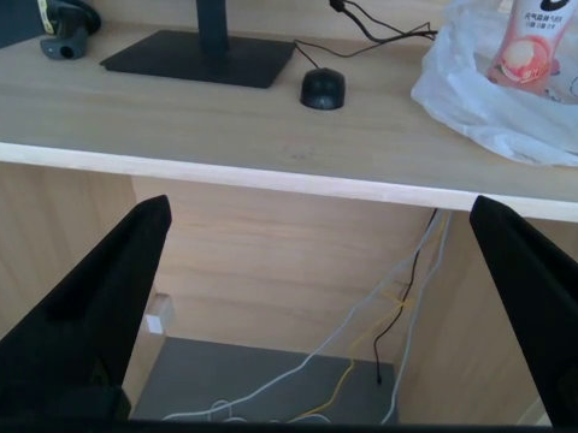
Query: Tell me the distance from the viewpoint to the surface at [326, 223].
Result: approximately 90.5 centimeters
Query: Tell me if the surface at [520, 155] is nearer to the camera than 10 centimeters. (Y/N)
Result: N
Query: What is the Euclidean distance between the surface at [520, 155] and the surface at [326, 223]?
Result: approximately 57.2 centimeters
